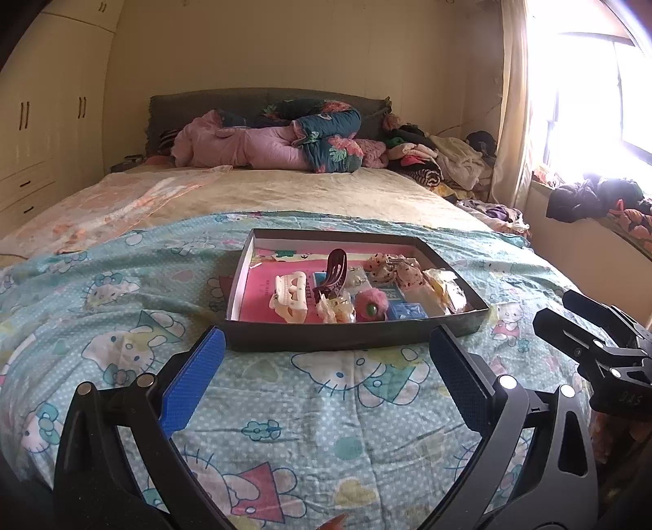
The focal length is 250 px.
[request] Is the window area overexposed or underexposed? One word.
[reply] Overexposed
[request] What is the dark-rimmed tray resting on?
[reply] the bed
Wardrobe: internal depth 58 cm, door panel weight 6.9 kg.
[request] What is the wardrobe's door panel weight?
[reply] 6.9 kg
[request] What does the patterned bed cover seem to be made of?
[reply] fabric
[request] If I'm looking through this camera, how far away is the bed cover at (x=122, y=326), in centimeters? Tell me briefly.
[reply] Close to 20.5cm.
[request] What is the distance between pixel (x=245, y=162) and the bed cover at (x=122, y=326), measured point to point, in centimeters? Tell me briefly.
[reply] I'd say 116.8cm.
